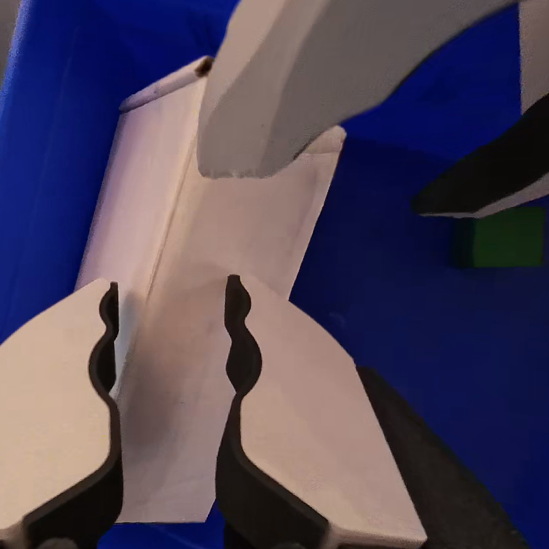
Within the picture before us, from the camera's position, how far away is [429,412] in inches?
9.50

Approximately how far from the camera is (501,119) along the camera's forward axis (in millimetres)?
192

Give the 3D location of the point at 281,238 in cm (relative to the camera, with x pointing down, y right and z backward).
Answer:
(-1.1, 0.0, -15.1)

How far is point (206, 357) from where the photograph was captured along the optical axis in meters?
0.143

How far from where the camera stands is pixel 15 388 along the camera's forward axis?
0.075m

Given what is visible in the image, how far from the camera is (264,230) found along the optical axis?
14.6 cm

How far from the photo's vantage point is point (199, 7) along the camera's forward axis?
0.164 m

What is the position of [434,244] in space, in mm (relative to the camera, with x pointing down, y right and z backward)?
(-12, 72, -239)

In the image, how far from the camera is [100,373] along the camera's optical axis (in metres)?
0.088

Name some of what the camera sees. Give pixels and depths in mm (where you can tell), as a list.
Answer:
- blue bin (451, 441)
- green cubes (502, 238): 214 mm

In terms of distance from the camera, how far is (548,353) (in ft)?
0.781
